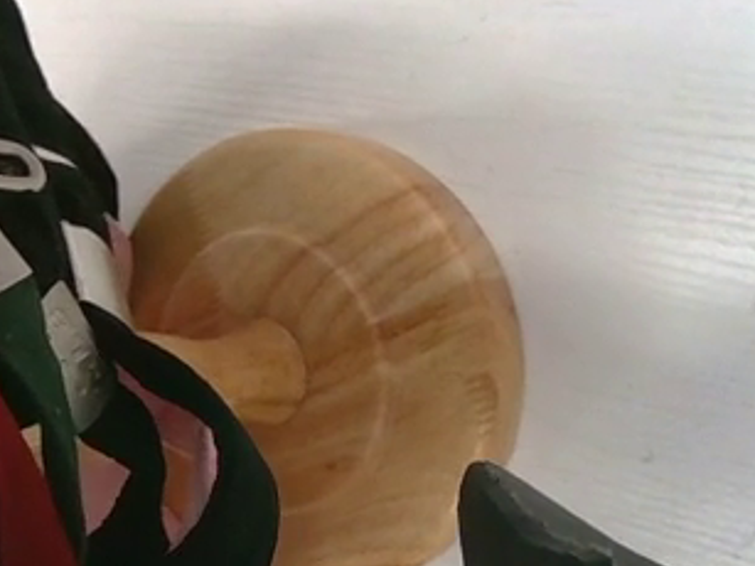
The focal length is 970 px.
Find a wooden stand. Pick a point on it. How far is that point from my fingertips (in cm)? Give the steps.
Where the fingertips would meet: at (218, 481), depth ≈ 14.9 cm
Wooden stand: at (311, 267), depth ≈ 28.0 cm
Forward = object depth − fingertip depth = 28.0 − 14.9 = 13.1 cm
Right of the fingertips ≈ 2.1 cm
Down from the fingertips ≈ -4.8 cm
Total distance = √(forward² + right² + down²) = √(13.1² + 2.1² + (-4.8)²) = 14.1 cm
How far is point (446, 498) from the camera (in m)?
0.279
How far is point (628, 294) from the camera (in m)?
0.265
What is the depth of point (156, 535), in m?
0.156
